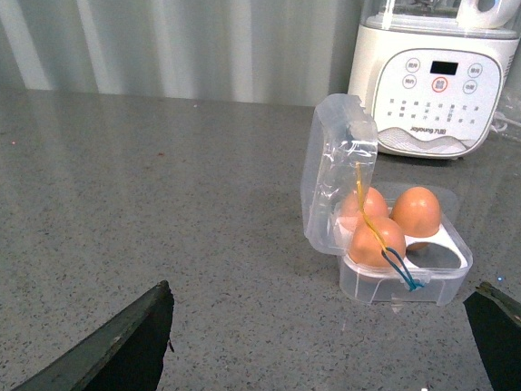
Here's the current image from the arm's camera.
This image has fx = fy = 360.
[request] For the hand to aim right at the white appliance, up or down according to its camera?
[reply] up
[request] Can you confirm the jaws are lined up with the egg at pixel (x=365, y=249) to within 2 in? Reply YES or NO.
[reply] NO.
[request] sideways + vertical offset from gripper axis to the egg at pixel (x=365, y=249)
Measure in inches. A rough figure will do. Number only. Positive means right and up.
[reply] (2, -3)
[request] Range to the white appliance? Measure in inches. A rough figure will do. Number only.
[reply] 17
